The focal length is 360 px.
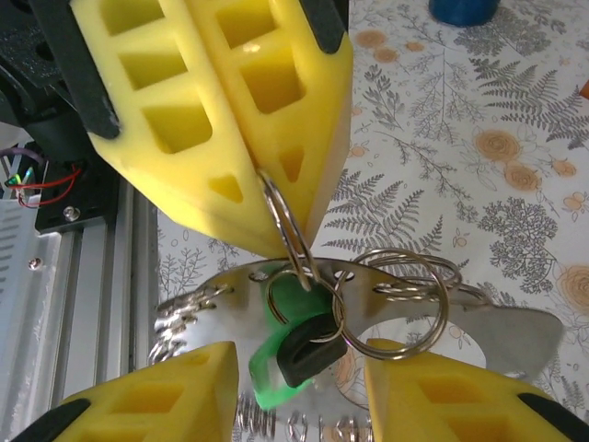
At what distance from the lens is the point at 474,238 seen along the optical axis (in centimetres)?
28.3

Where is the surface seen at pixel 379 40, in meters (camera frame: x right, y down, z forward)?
(0.103, -0.225, 0.445)

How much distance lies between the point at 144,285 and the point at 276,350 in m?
0.238

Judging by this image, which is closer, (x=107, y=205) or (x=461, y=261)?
(x=461, y=261)

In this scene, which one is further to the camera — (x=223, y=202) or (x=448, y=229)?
(x=448, y=229)

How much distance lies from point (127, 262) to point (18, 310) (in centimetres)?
8.8

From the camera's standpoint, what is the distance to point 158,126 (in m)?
0.066

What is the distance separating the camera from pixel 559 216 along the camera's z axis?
28.7 centimetres

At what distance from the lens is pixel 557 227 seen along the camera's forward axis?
0.282 meters

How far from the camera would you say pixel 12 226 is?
1.081 ft

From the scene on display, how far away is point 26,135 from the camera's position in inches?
15.84

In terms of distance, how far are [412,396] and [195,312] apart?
2.22 inches

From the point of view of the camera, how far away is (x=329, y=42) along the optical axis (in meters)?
0.067

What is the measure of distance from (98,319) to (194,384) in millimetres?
247

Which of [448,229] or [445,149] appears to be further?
[445,149]

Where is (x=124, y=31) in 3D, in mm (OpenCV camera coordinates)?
(-32, -35, 66)

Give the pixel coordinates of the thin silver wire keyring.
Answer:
(293, 241)

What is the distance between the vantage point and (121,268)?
0.297 metres
